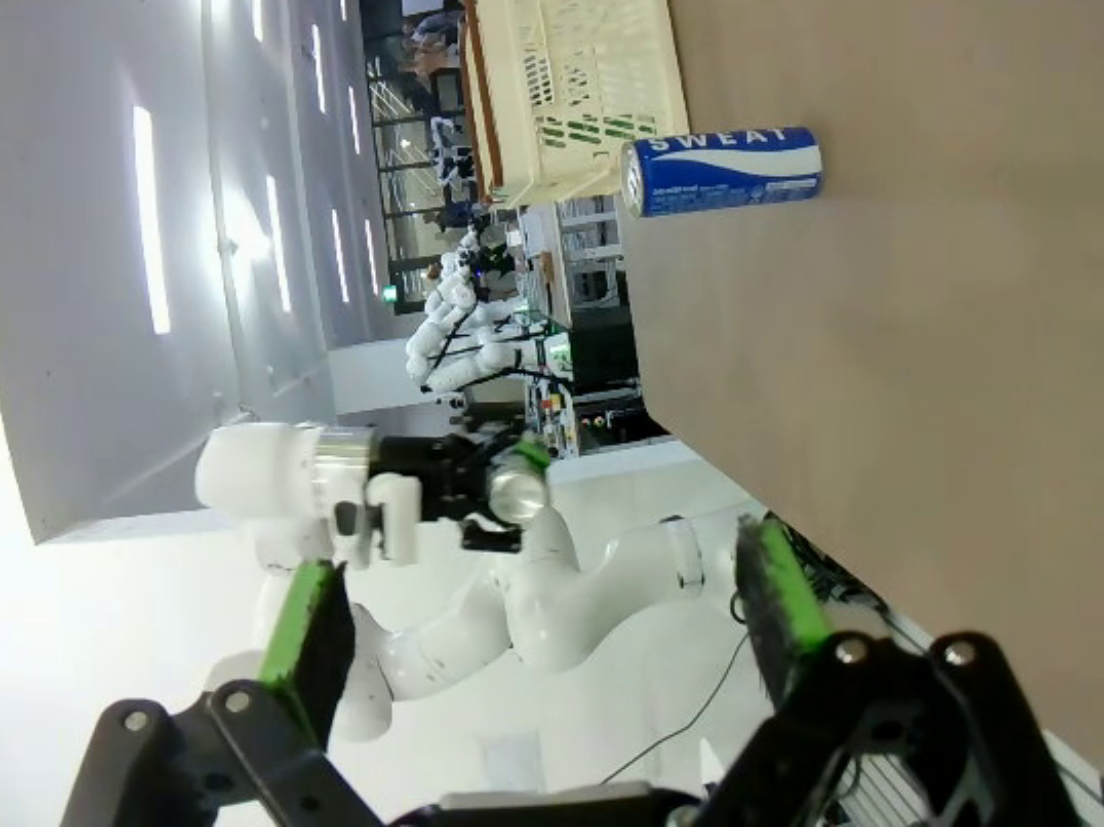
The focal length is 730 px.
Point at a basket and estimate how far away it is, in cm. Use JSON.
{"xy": [575, 58], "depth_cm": 69.2}
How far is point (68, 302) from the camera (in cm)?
225.9
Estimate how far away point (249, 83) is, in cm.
452.2
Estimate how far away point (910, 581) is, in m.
0.424
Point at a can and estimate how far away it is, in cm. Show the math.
Position in the image: (698, 171)
Endpoints: (717, 135), (725, 206)
Size in pixels = √((725 − 717)² + (206 − 135)²) = 71 px
Physical size ≈ 4.8 cm
Distance = focal length × physical size / size in pixels = 730 × 4.8 / 71 = 49.4 cm
